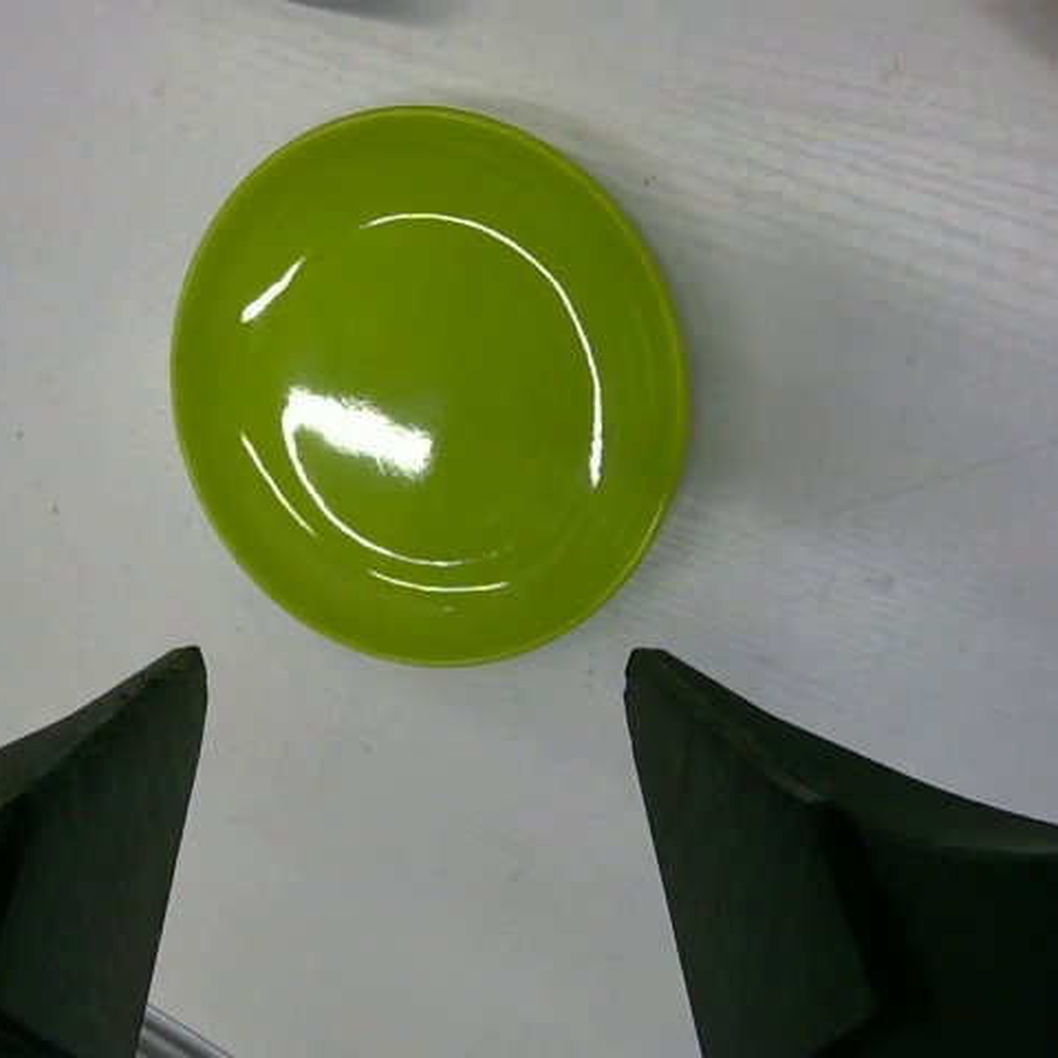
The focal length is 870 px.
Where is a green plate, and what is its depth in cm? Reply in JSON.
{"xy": [424, 375], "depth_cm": 24.2}
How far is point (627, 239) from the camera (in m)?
0.204
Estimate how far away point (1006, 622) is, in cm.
20.9
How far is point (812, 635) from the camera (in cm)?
22.8
